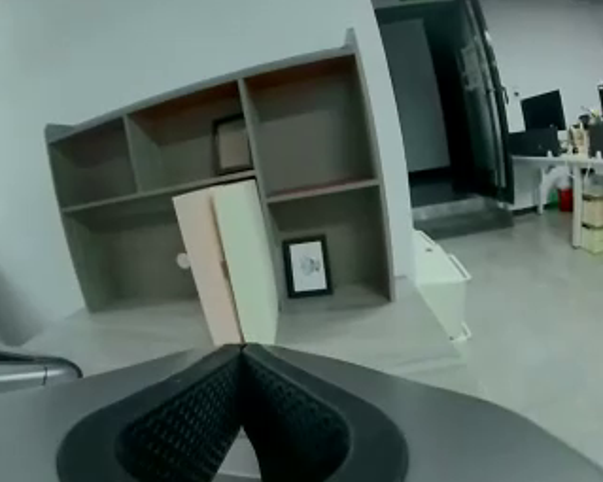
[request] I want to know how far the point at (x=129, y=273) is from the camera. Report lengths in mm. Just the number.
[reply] 825
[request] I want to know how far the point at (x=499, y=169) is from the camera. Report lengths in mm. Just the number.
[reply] 2611
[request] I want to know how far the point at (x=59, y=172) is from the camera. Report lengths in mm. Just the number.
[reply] 648
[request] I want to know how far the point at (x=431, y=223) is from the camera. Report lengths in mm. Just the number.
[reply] 3080
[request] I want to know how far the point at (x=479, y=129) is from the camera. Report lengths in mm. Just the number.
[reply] 2752
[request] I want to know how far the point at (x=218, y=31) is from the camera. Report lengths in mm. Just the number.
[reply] 610
